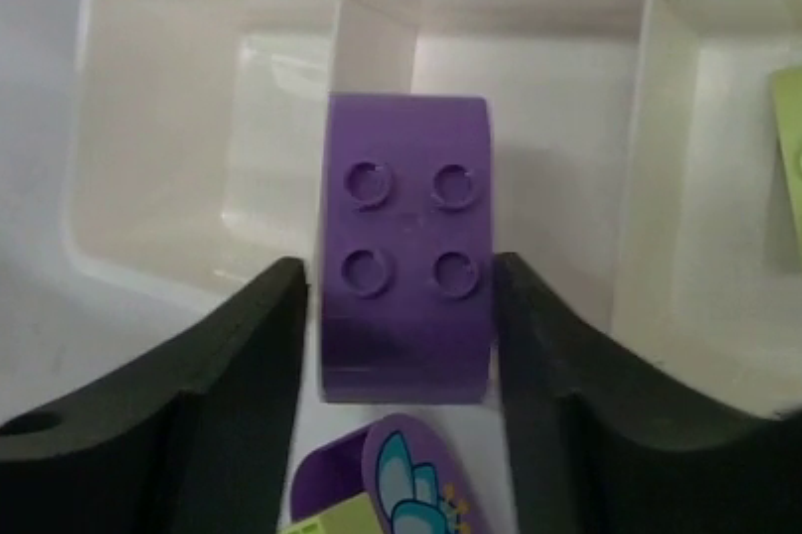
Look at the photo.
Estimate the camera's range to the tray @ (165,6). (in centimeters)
25.9 cm
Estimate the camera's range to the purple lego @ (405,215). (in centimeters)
14.3 cm
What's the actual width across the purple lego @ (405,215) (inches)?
1.2 in
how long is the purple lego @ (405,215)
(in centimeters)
5.7 cm
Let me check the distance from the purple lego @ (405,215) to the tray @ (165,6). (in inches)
6.1 in
